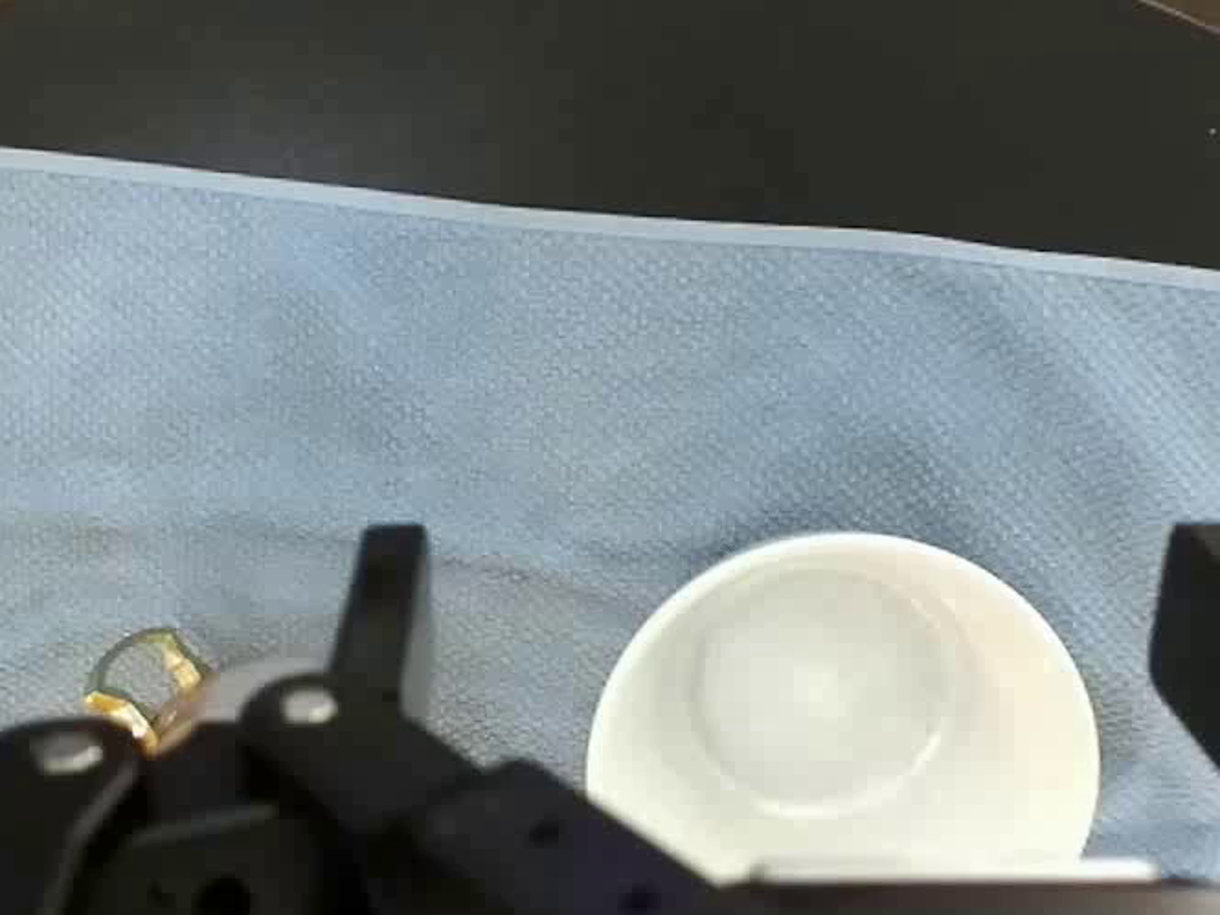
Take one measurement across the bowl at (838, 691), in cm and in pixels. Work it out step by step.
Real size ≈ 15.4 cm
Opposite edges: (594, 710), (1088, 697)
Apparent size = sqrt((1088 - 594)^2 + (710 - 697)^2) = 494 px
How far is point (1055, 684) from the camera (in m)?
0.42
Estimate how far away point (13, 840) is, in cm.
9.7
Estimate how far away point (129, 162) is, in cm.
47.2
